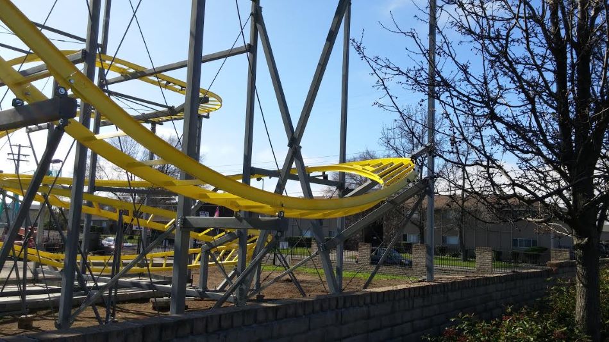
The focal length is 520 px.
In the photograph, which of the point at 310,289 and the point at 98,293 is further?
the point at 310,289

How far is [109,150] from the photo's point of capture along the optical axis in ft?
17.8

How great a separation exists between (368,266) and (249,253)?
333 inches

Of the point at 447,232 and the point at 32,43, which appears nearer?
the point at 32,43

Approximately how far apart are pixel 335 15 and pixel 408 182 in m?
3.49

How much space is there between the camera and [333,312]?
631 centimetres

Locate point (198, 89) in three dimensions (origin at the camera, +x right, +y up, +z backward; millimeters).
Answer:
(-1276, 983, -6258)

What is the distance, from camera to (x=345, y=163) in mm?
11320

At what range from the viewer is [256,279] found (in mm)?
9750

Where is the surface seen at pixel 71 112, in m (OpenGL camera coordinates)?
(-1.84, 0.46, -4.10)

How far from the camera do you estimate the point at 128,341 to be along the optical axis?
412 cm

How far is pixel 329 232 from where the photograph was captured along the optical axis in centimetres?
4806

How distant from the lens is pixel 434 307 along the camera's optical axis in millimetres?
8438

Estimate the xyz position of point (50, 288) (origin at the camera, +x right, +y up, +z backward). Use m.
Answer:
(-5.17, -2.40, -10.61)

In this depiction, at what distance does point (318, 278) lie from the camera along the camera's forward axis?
16.9 meters

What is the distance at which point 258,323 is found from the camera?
210 inches

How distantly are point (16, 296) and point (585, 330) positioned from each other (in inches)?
379

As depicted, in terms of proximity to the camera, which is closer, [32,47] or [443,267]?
[32,47]

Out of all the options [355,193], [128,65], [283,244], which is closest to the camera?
[355,193]

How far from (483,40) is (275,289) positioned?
354 inches

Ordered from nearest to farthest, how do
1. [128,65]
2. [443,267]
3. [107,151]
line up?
[107,151] < [128,65] < [443,267]

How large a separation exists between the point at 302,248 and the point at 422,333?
25.1 meters

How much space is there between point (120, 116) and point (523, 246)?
4206cm
